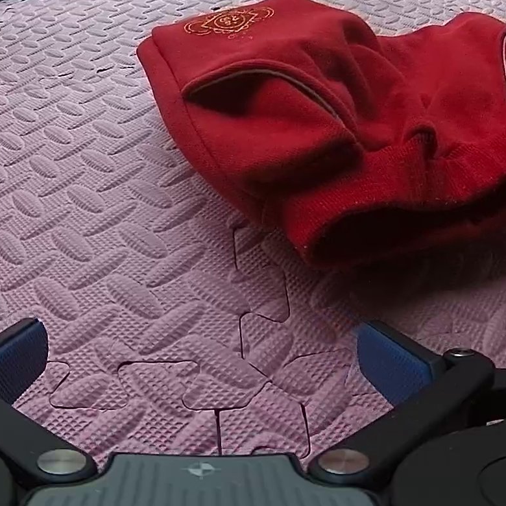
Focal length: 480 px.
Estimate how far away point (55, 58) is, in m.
0.440
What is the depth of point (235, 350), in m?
0.196
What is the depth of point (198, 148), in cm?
22.8
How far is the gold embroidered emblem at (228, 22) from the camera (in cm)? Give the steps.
Actual size ≈ 6.0 cm
Endpoints: (184, 30), (273, 15)
Size in the image = √((273 − 184)² + (30 − 15)²) = 90 px
Distance from the camera = focal length × actual size / size in the image = 480 × 6.0 / 90 = 32.0 cm
